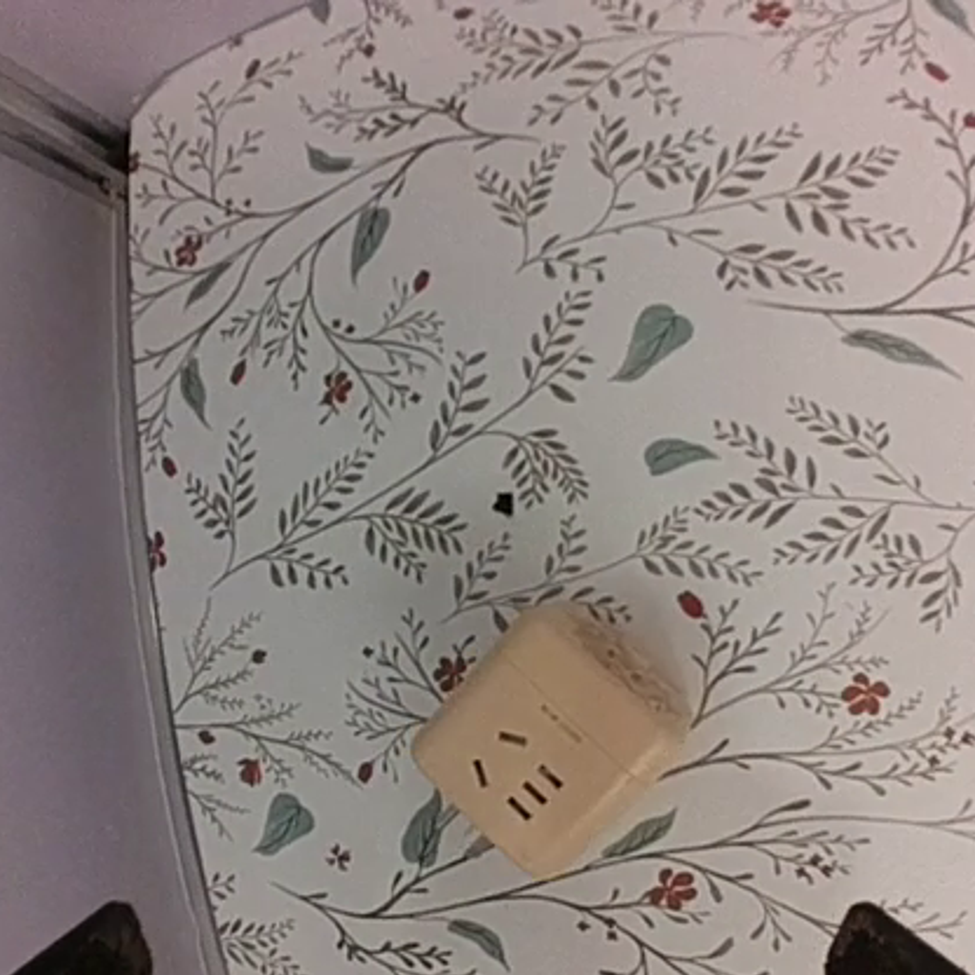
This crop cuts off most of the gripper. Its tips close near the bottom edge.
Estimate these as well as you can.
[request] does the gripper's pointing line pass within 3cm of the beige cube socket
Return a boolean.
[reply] false
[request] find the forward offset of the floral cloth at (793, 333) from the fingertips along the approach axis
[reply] 18.8cm
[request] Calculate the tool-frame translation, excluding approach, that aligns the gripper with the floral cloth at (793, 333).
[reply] 9.9cm right, 5.0cm up
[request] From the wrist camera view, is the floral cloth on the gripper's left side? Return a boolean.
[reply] false
